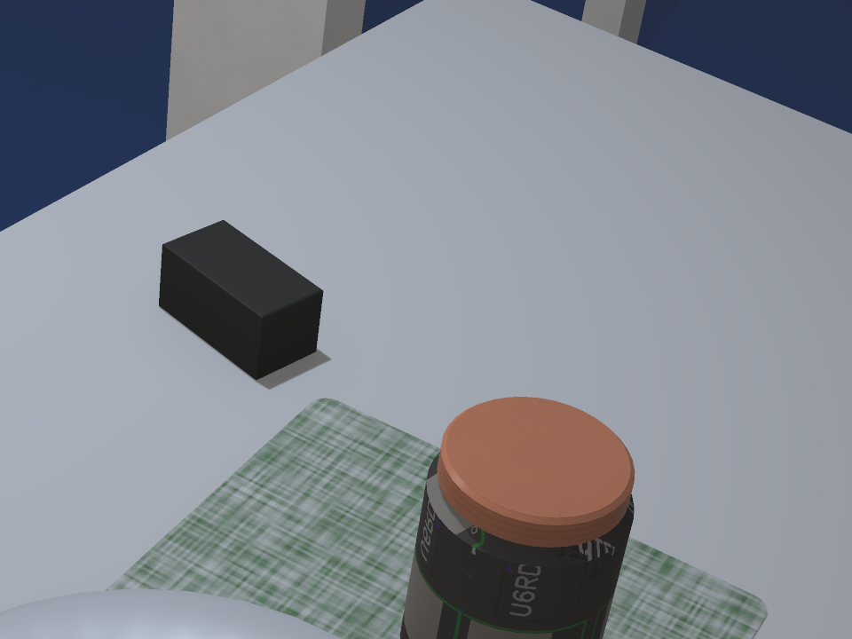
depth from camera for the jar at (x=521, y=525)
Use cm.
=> It's roughly 71 cm from the lens.
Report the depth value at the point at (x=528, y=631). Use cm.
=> Close to 73 cm.
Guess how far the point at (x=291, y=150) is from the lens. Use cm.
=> The point at (x=291, y=150) sits about 111 cm away.
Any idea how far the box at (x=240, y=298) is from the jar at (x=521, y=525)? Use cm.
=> Estimated: 26 cm.
